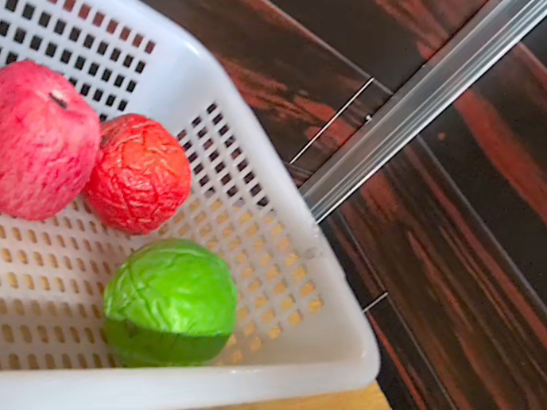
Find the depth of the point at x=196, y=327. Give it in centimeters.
Roughly 25.2 cm
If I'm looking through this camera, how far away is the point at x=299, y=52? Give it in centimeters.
Roughly 46.6 cm
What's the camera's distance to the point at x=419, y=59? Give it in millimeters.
Roughly 560 mm
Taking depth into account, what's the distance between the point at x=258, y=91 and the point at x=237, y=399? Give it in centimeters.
Roughly 33.0 cm
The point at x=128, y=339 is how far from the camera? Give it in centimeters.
Roughly 24.9 cm
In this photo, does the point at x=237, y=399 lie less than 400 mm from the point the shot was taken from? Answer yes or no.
Yes
